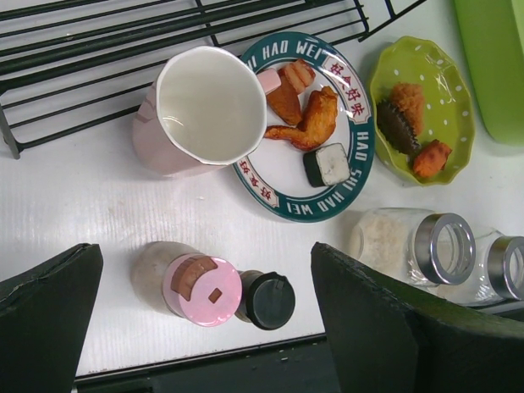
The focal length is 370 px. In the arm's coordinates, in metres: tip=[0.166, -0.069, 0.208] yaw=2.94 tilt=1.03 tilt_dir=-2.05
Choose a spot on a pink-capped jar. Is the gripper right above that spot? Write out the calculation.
Pink-capped jar: at (186, 281)
Where the gripper would land: (117, 245)
Offset right in the image ≈ 0.026 m
Offset up in the image ≈ -0.022 m
Image right, in the arm's axes = (cos(yaw), sin(yaw)) = (cos(2.94), sin(2.94)) = (-0.980, 0.200)
Image up, in the arm's axes = (-sin(yaw), cos(yaw)) = (-0.200, -0.980)
Move = offset right × image right + offset up × image up = 0.026 × (-0.980, 0.200) + (-0.022) × (-0.200, -0.980) = (-0.021, 0.027) m
New position = tip + move = (0.166, -0.069) + (-0.021, 0.027) = (0.145, -0.042) m
Length of the move = √((-0.021)² + 0.027²) = 0.034 m
Lined up (within 0.02 m)? 0.034 ≥ 0.02, so no
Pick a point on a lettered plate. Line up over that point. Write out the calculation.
Lettered plate: at (271, 171)
Where the gripper would land: (117, 245)
Offset right in the image ≈ 0.156 m
Offset up in the image ≈ 0.077 m
Image right, in the arm's axes = (cos(yaw), sin(yaw)) = (cos(2.94), sin(2.94)) = (-0.980, 0.200)
Image up, in the arm's axes = (-sin(yaw), cos(yaw)) = (-0.200, -0.980)
Move = offset right × image right + offset up × image up = 0.156 × (-0.980, 0.200) + 0.077 × (-0.200, -0.980) = (-0.168, -0.044) m
New position = tip + move = (0.166, -0.069) + (-0.168, -0.044) = (-0.002, -0.113) m
Length of the move = √((-0.168)² + (-0.044)²) = 0.174 m
Lined up before moving (within 0.02 m)? 0.174 ≥ 0.02, so no
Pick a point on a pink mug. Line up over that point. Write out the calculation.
Pink mug: at (199, 122)
Where the gripper would land: (117, 245)
Offset right in the image ≈ 0.061 m
Offset up in the image ≈ 0.107 m
Image right, in the arm's axes = (cos(yaw), sin(yaw)) = (cos(2.94), sin(2.94)) = (-0.980, 0.200)
Image up, in the arm's axes = (-sin(yaw), cos(yaw)) = (-0.200, -0.980)
Move = offset right × image right + offset up × image up = 0.061 × (-0.980, 0.200) + 0.107 × (-0.200, -0.980) = (-0.081, -0.093) m
New position = tip + move = (0.166, -0.069) + (-0.081, -0.093) = (0.085, -0.162) m
Length of the move = √((-0.081)² + (-0.093)²) = 0.123 m
Lined up before moving (within 0.02 m)? 0.123 ≥ 0.02, so no
